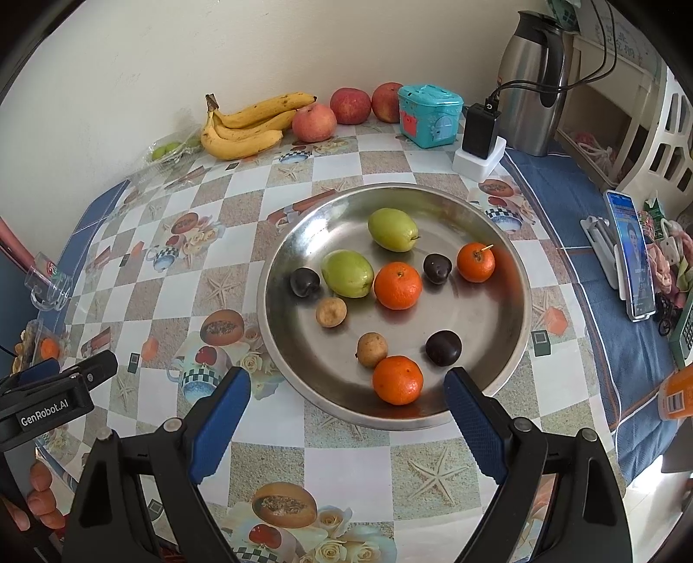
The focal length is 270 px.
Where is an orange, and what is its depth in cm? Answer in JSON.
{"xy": [398, 378], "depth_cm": 17.4}
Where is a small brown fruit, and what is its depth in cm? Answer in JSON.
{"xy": [371, 348], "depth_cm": 19.4}
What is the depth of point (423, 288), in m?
0.238
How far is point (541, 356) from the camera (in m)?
0.188
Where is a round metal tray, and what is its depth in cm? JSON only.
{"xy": [489, 315], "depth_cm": 21.2}
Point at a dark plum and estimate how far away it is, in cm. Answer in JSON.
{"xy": [304, 282], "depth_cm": 23.5}
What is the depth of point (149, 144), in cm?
44.7
